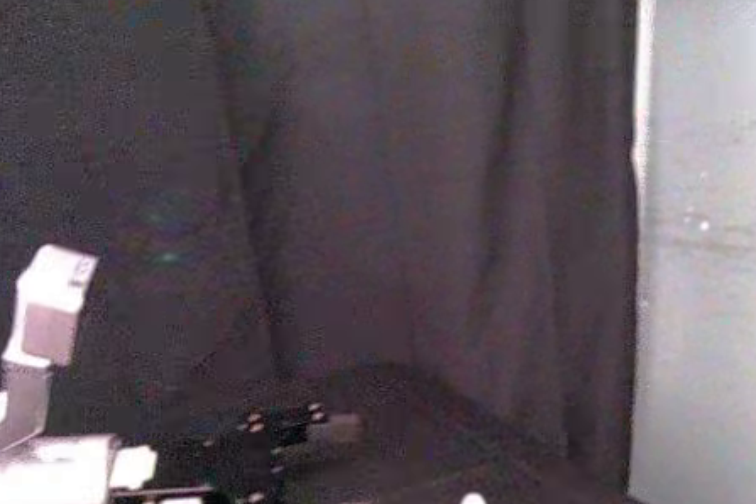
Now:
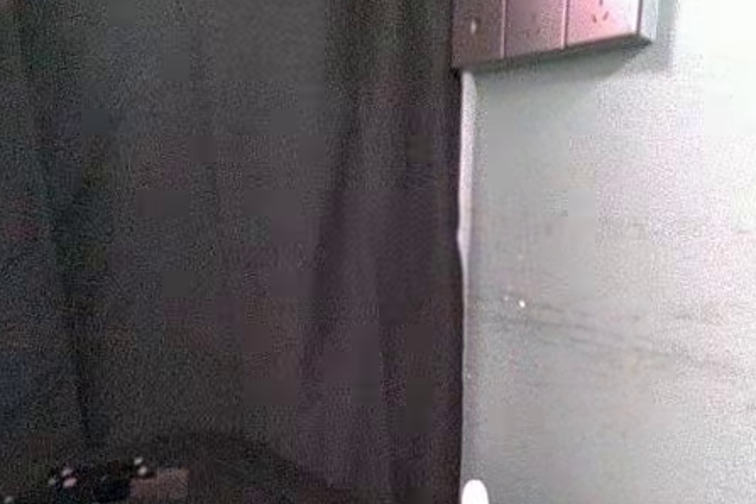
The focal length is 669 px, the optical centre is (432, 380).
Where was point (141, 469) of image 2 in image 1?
[315, 414]
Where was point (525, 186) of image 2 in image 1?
[709, 92]
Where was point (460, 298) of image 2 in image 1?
[635, 221]
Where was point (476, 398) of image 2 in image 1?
[651, 327]
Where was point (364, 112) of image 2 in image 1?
[528, 27]
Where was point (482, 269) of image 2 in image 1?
[660, 188]
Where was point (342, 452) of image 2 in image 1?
[512, 382]
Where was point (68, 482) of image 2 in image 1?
[255, 427]
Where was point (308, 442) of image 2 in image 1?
[479, 372]
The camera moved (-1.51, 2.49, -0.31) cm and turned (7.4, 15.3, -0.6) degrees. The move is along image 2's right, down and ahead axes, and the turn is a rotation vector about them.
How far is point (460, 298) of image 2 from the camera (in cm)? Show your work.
Same point in image 1: (635, 221)
Lens distortion: small
With the camera's turn undone = (635, 221) rotated by (-7.4, -15.3, 0.6) degrees = (449, 316)
Shift in y = 316 - 298 = 18 px
Pixels from centre = 316 - 380 = -64 px
Depth = (focal length * move down - pixels from centre * move ahead) / shift = (669 * 2.49 - (-64) * (-0.31)) / 18 = (1665.81 - 19.84) / 18 = 1645.97 / 18 = 91.4 cm
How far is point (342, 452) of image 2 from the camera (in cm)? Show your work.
Same point in image 1: (512, 382)
Lens distortion: small
With the camera's turn undone = (512, 382) rotated by (-7.4, -15.3, 0.6) degrees = (331, 470)
Shift in y = 470 - 452 = 18 px
Pixels from centre = 470 - 380 = 90 px
Depth = (focal length * move down - pixels from centre * move ahead) / shift = (669 * 2.49 - 90 * (-0.31)) / 18 = (1665.81 - (-27.9)) / 18 = 1693.71 / 18 = 94.1 cm
